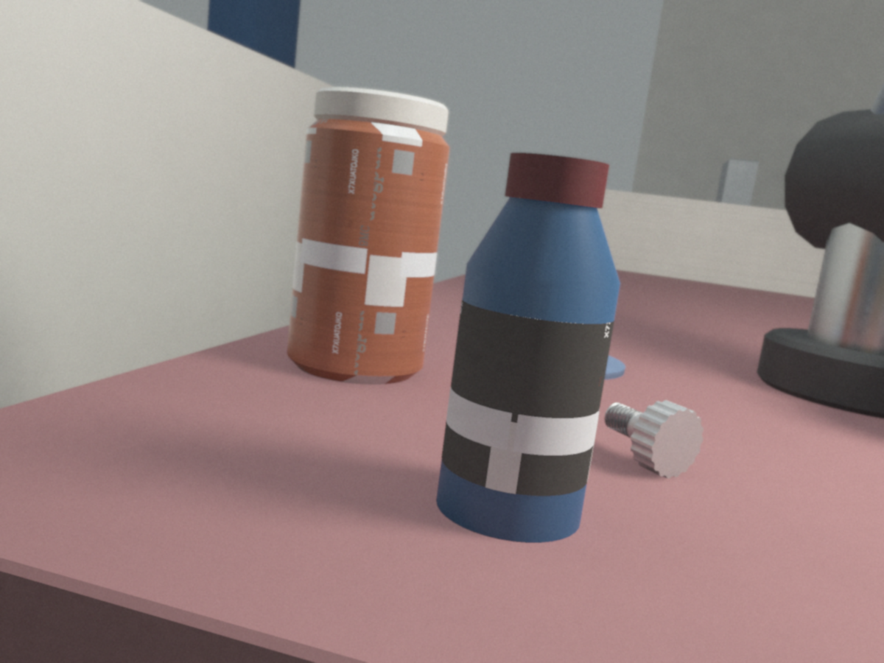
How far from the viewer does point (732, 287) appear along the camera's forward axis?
1387 millimetres

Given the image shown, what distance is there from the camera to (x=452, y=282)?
89.0cm

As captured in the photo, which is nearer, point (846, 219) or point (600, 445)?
point (600, 445)

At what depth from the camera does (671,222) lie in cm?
144.5

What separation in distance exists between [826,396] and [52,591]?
17.14 inches

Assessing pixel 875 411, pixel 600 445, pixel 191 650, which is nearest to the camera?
pixel 191 650

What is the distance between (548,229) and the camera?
0.21 m

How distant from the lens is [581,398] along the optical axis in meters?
0.22

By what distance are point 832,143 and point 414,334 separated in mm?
311

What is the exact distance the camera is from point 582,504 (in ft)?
0.77

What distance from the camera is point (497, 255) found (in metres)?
0.22

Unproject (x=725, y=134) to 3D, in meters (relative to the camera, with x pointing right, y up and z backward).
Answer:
(1.743, 1.213, -4.590)

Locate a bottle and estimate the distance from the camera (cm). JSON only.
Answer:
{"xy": [531, 356], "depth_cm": 21.3}

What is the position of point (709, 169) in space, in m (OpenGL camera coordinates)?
(1.689, 1.020, -4.704)

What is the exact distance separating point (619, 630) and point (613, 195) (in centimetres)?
136.0

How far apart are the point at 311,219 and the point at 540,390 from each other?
0.19 meters

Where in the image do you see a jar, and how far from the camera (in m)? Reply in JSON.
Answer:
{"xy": [367, 235], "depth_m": 0.359}

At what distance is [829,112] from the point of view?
3871mm

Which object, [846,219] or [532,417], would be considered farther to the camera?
[846,219]
